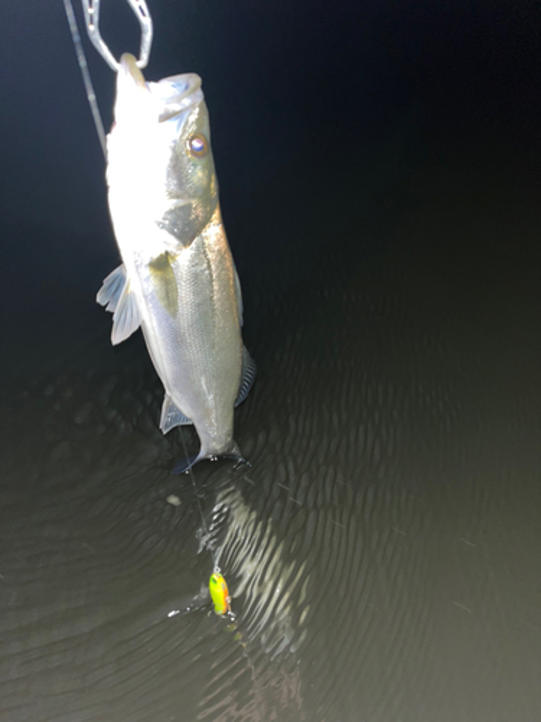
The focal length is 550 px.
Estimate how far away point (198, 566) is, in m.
0.712
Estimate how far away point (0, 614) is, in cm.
61.1
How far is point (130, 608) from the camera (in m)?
0.659
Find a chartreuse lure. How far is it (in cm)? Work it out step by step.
Location: (220, 594)
Edge pixels: (215, 571), (222, 614)
Span in the image = √((222 - 215)² + (614 - 571)²) = 44 px
Actual span ≈ 5.0 cm
Depth = focal length × actual span / span in the image = 550 × 5.0 / 44 = 62.5 cm
